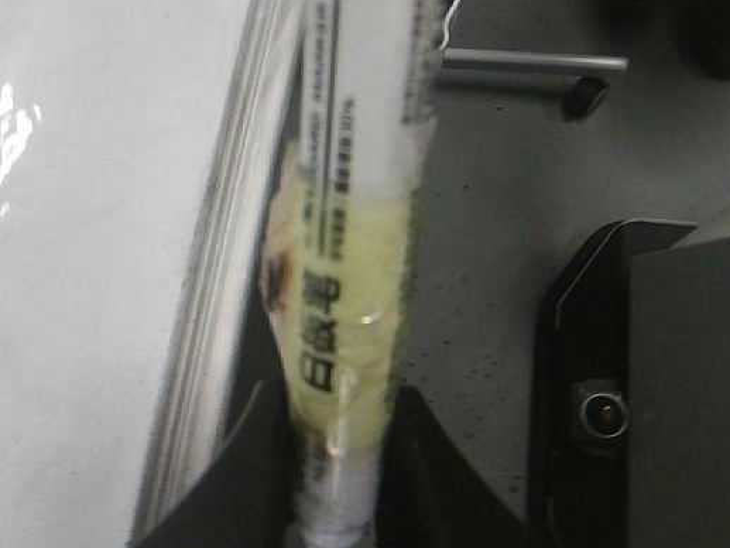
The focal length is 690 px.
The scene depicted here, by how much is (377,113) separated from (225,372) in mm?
134

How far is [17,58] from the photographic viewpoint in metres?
0.171

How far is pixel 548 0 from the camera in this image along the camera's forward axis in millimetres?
1160

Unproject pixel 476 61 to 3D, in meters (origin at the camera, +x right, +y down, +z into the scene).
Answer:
(0.180, -0.344, 1.121)

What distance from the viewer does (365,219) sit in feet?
0.286

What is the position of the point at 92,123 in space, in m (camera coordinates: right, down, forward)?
(-0.073, -0.040, 0.182)

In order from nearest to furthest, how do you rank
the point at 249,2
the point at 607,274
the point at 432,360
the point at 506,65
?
the point at 249,2, the point at 607,274, the point at 432,360, the point at 506,65

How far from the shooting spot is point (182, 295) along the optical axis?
0.196 meters

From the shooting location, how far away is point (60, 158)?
0.579 ft

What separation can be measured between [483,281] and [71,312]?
2.961ft

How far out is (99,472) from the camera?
18.0 centimetres

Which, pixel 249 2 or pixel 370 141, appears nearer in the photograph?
pixel 370 141

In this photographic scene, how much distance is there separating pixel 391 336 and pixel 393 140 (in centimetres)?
2.9

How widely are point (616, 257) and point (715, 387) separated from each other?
0.999 ft

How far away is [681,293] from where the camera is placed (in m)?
0.701

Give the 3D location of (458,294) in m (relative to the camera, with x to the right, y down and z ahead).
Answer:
(0.138, 0.030, 1.044)

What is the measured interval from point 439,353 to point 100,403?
868 mm

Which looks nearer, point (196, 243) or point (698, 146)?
point (196, 243)

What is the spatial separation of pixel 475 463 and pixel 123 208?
872 mm

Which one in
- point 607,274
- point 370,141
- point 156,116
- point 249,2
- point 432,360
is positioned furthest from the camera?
point 432,360

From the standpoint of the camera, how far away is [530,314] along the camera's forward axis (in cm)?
102.3

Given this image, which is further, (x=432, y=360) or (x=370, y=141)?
(x=432, y=360)

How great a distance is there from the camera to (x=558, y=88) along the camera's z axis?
111.1 centimetres
